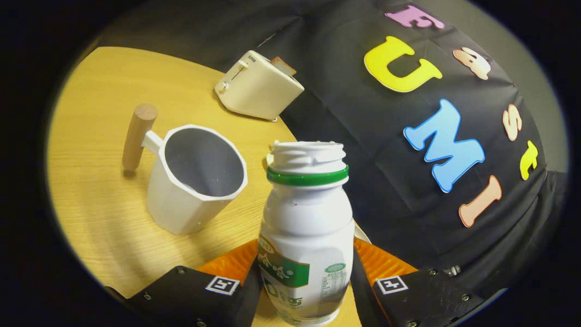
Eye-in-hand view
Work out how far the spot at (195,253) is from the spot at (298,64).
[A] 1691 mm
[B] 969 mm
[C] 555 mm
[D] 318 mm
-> [B] 969 mm
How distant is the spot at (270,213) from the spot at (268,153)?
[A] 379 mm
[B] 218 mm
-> [A] 379 mm
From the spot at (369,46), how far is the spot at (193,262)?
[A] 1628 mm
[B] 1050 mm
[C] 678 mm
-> [B] 1050 mm
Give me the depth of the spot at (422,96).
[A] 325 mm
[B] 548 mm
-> [B] 548 mm
